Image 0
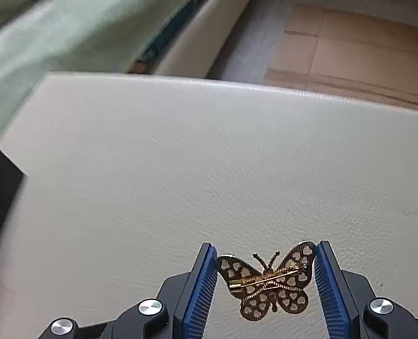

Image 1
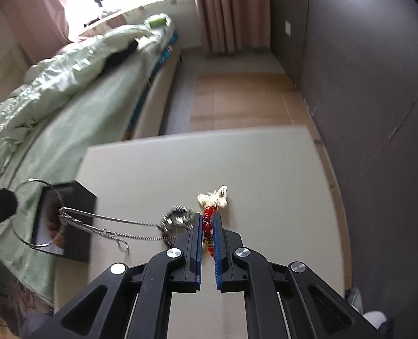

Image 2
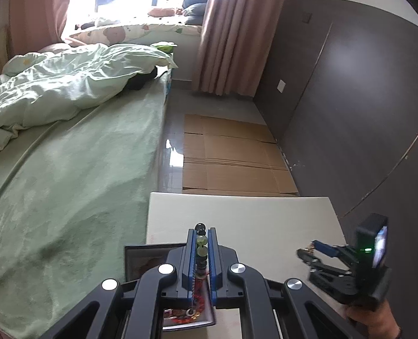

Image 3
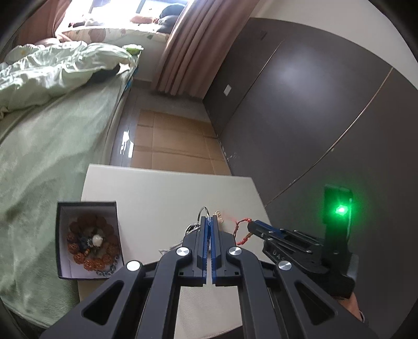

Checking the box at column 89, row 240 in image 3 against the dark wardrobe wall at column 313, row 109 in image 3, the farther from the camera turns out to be the dark wardrobe wall.
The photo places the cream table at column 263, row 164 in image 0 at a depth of one hundred eighty-one millimetres.
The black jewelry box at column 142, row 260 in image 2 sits two hundred eighteen millimetres from the camera.
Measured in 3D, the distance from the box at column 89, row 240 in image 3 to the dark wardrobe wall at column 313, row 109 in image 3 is nine hundred eleven millimetres.
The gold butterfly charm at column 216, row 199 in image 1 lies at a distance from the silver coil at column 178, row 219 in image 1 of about fifty-eight millimetres.
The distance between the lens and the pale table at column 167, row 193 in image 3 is three hundred thirty-six millimetres.
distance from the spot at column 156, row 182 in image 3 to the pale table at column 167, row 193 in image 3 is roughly thirty-five millimetres
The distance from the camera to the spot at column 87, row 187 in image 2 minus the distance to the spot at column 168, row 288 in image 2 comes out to two hundred forty-four millimetres.
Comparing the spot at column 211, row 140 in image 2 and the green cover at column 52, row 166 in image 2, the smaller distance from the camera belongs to the green cover at column 52, row 166 in image 2.
